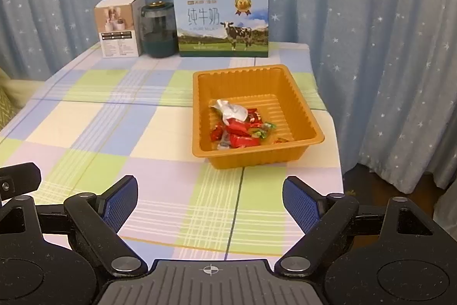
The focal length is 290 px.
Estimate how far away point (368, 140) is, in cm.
129.9
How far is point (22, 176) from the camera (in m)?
0.152
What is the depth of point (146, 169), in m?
0.517
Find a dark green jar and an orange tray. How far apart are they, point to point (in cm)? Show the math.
Dark green jar: at (158, 26), depth ≈ 87.0 cm
Orange tray: at (268, 89), depth ≈ 67.8 cm
Difference across the image ≈ 36.7 cm
Depth difference = 87.0 - 67.8 = 19.2 cm
Total distance = sqrt(difference across the image^2 + depth difference^2) = sqrt(36.7^2 + 19.2^2) = 41.4 cm
